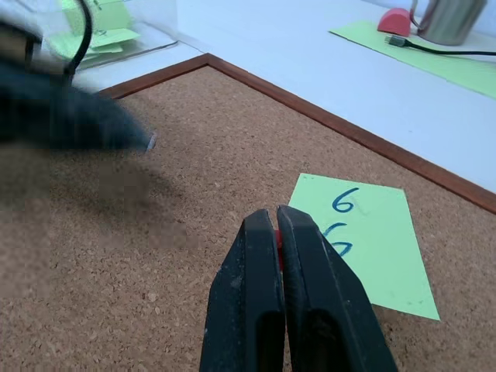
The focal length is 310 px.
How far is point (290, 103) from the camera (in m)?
0.263
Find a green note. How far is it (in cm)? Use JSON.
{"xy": [364, 218], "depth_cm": 17.9}
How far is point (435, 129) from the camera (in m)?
0.274
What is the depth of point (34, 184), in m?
0.180
